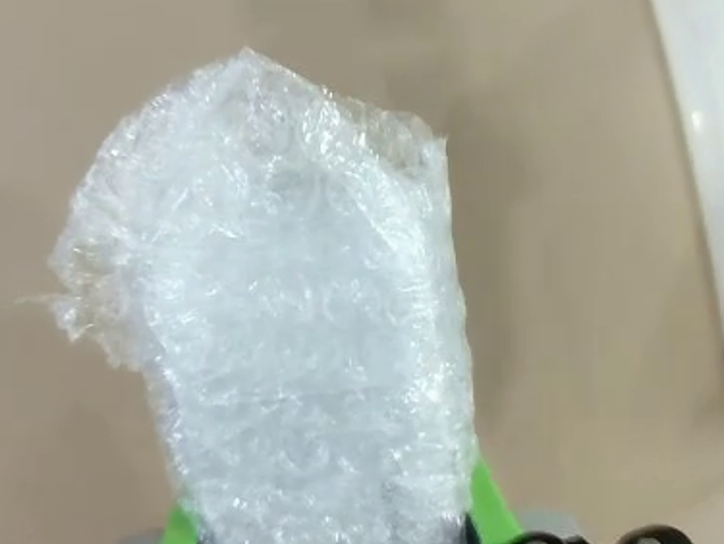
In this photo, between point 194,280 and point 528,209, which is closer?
point 194,280

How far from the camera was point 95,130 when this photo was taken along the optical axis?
0.879 feet

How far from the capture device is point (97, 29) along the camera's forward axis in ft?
0.855

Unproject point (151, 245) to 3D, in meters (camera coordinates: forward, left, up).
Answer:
(0.105, 0.032, 0.004)

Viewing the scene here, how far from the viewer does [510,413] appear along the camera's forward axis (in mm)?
315

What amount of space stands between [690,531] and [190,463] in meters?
0.335

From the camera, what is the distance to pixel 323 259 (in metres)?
0.107

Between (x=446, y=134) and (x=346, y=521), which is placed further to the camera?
(x=446, y=134)

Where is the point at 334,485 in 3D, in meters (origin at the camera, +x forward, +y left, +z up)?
(0.115, 0.004, -0.036)

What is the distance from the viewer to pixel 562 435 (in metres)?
0.322

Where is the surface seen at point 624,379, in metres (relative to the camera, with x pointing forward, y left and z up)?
(0.321, -0.127, -0.051)

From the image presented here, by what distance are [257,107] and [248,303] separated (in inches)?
1.19

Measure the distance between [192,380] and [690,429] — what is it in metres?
0.305

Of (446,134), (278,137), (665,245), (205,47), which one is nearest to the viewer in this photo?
(278,137)

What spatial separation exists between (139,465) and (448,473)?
21.8 centimetres

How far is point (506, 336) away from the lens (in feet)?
1.011

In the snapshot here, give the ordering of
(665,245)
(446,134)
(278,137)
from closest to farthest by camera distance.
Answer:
(278,137), (446,134), (665,245)

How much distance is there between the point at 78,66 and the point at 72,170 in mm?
43

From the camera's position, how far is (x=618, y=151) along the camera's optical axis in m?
0.301

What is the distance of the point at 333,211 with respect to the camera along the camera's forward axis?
0.345ft

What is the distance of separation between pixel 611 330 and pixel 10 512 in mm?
297

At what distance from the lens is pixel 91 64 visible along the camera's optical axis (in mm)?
263

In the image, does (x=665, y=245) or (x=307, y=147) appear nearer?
(x=307, y=147)
